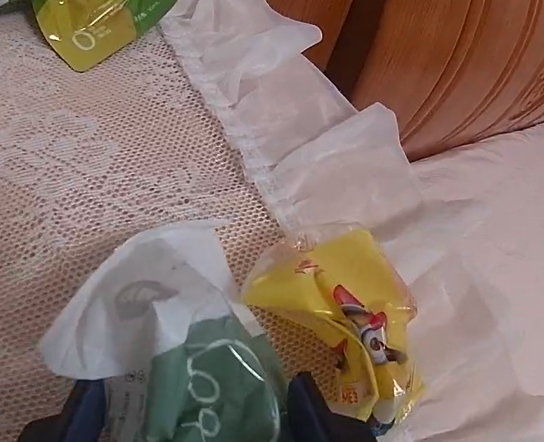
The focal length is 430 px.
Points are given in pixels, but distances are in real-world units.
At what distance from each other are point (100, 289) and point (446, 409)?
13.8 centimetres

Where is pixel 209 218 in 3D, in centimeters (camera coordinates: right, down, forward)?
(-2.3, -0.1, 16.0)

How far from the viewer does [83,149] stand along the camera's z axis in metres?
0.158

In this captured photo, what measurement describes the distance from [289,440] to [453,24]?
1.488 feet

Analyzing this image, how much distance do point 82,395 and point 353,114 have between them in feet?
0.620

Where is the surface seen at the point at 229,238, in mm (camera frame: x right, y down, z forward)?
(-16, 6, 159)

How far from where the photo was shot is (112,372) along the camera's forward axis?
0.105m

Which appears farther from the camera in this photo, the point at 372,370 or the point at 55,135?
the point at 55,135

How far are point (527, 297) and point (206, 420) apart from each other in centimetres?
83.0

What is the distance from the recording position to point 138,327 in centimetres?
10.9

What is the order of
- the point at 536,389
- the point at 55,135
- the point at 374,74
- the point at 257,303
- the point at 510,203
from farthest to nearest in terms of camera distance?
the point at 510,203 → the point at 536,389 → the point at 374,74 → the point at 55,135 → the point at 257,303

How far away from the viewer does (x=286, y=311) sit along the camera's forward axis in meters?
0.129

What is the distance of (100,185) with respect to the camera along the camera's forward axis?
0.152 m

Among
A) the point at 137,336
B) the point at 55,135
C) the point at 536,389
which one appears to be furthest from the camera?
the point at 536,389

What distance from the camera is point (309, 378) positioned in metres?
0.109

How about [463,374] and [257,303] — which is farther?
[463,374]

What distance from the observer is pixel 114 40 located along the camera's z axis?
186 millimetres

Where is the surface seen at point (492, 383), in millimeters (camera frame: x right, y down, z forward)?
(101, 66, 165)

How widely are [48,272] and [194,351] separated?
6.2cm

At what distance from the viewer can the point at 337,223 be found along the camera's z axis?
17.5 centimetres

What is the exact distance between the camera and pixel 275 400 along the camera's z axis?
0.104m

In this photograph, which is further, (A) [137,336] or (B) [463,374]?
(B) [463,374]

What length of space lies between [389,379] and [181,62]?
16.3 cm
